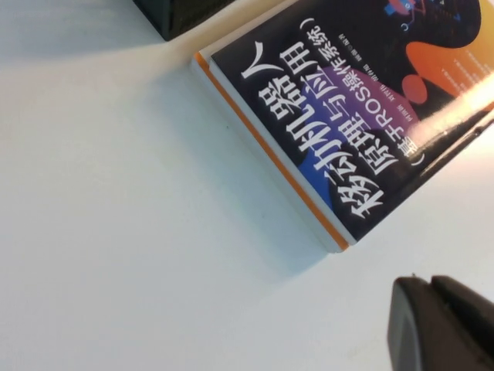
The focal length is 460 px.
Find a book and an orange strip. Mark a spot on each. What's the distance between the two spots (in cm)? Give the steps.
Book: at (357, 96), depth ≈ 36.6 cm
Orange strip: at (342, 243), depth ≈ 34.8 cm
Gap in the image plane ≈ 11.4 cm
Depth gap = 36.6 − 34.8 = 1.8 cm
Total distance = √(gap in the image plane² + depth gap²) = √(11.4² + 1.8²) = 11.5 cm
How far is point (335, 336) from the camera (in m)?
0.360
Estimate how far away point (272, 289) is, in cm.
35.9
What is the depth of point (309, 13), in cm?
37.5
